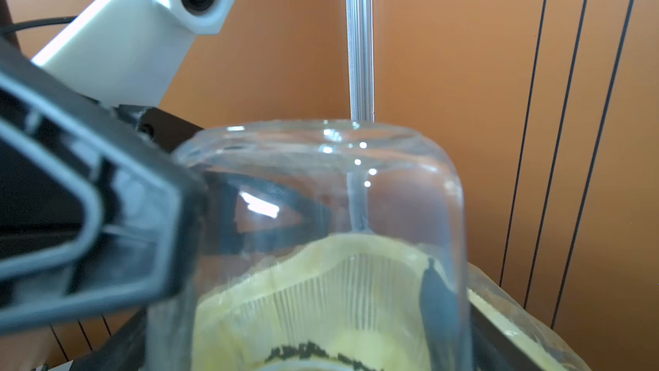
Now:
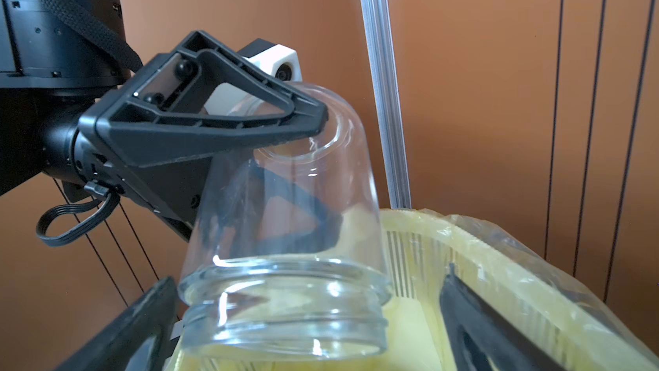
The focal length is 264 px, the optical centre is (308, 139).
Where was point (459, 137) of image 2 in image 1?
hidden
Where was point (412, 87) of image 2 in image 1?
[388, 109]
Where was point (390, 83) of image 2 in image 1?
[367, 102]
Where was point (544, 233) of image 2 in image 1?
[501, 264]
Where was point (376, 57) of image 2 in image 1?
[356, 74]
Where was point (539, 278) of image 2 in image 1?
[523, 331]
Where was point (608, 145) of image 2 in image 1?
[566, 189]
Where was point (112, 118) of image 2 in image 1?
moved
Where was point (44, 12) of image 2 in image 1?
moved
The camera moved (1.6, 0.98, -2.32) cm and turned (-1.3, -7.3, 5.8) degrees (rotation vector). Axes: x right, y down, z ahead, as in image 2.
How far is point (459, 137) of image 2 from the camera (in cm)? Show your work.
In image 1: hidden, so can't triangulate
Estimated depth ≈ 53.0 cm
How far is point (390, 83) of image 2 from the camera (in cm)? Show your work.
In image 1: (367, 102)
Lens distortion: small
Without the rotation = (367, 102) rotated by (1.3, 7.3, -5.8) degrees = (399, 87)
Shift in x = 399 − 390 = 9 px, too small to triangulate
Estimated depth ≈ 66.0 cm
